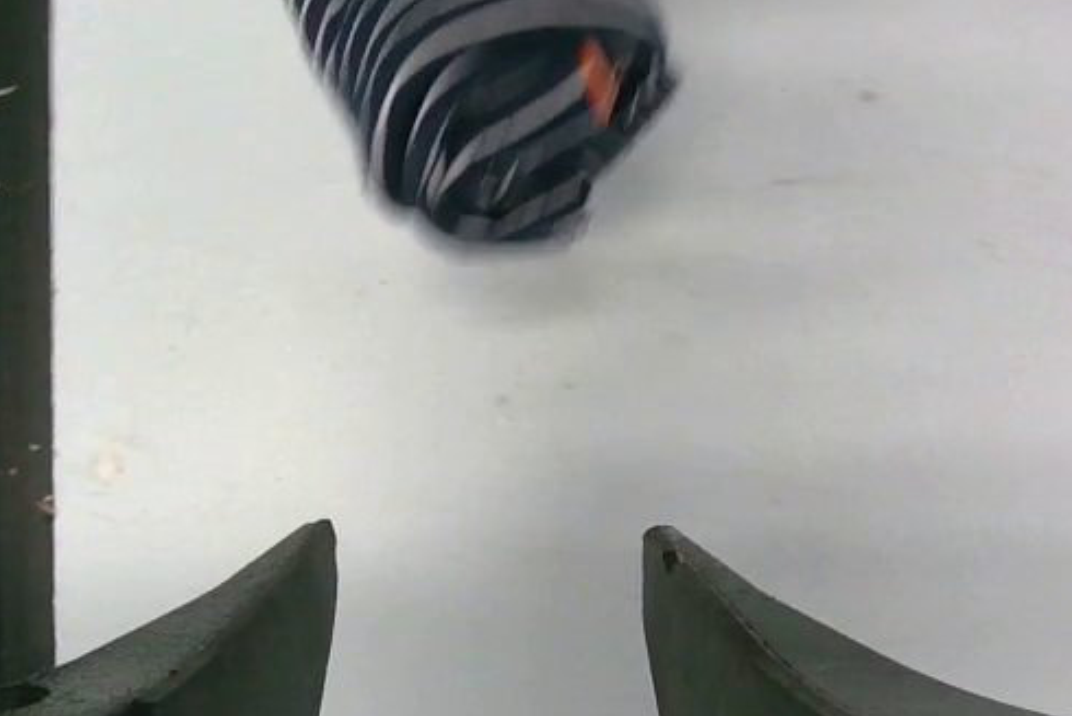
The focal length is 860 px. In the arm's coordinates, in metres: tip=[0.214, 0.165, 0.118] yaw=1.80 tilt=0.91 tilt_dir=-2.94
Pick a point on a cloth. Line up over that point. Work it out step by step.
Cloth: pixel (495, 58)
Where the gripper would land: (477, 511)
Offset right in the image: about 0.002 m
Offset up in the image: about 0.084 m
Image right, in the arm's axes = (cos(yaw), sin(yaw)) = (cos(1.80), sin(1.80)) = (-0.227, 0.974)
Image up, in the arm's axes = (-sin(yaw), cos(yaw)) = (-0.974, -0.227)
Move = offset right * image right + offset up * image up = 0.002 * (-0.227, 0.974) + 0.084 * (-0.974, -0.227) = (-0.082, -0.017) m
New position = tip + move = (0.214, 0.165) + (-0.082, -0.017) = (0.132, 0.148) m
Length of the move = sqrt((-0.082)^2 + (-0.017)^2) = 0.084 m
Lined up already (within 0.02 m)? 0.084 >= 0.02, so no
